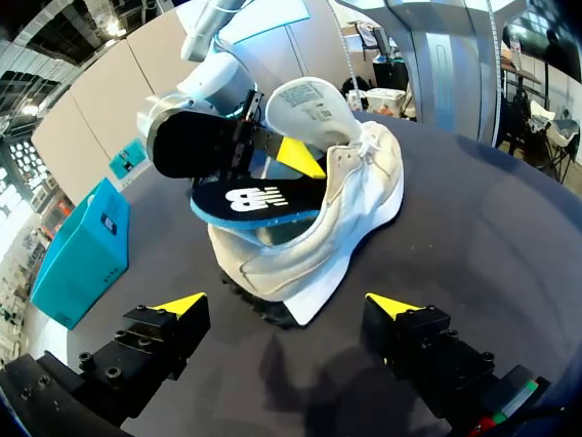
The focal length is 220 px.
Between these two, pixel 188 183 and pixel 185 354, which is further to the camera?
pixel 188 183

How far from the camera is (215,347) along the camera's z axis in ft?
0.649

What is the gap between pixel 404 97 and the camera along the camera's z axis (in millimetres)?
1787

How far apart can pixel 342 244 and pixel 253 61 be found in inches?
88.25

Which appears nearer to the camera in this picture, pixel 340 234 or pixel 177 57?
pixel 340 234

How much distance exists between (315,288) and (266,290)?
45 mm

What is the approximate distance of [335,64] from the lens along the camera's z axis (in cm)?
214.0

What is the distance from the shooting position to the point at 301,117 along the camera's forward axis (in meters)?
0.180

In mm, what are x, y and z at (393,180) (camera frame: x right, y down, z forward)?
(113, -42, 217)

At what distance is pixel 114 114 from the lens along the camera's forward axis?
55.54 inches

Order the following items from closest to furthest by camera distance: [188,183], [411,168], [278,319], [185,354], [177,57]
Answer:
[185,354] → [278,319] → [411,168] → [188,183] → [177,57]

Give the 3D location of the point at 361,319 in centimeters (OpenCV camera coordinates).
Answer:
(6.5, 9.3, 17.8)

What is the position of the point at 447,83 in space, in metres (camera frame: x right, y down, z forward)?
(0.463, -0.393, 0.418)

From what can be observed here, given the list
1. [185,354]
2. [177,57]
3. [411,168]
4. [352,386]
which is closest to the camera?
[185,354]

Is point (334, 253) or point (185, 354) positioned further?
point (334, 253)

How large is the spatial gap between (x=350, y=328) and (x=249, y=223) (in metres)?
0.137

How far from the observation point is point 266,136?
182 millimetres

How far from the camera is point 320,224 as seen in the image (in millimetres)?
162

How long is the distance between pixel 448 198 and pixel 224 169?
27.5 cm

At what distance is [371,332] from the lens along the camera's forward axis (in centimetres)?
9.2

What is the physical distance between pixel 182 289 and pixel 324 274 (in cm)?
20.6

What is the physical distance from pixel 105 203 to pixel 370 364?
619 mm

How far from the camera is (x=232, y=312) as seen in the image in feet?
0.736
